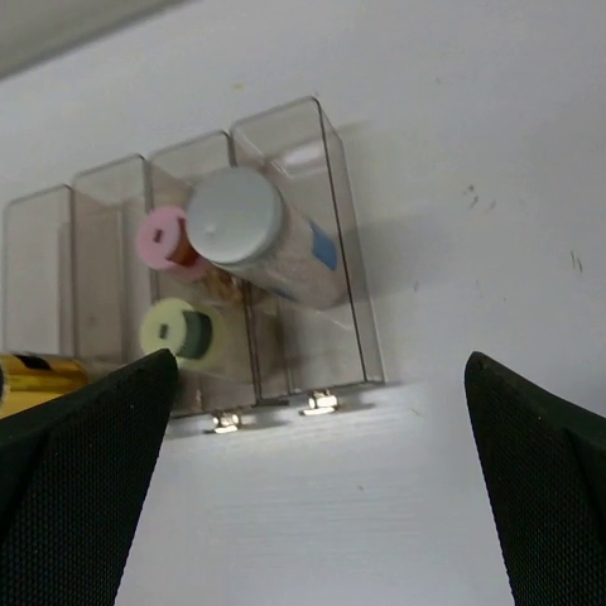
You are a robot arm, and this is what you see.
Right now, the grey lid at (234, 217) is 5.7 inches from the gripper tips.
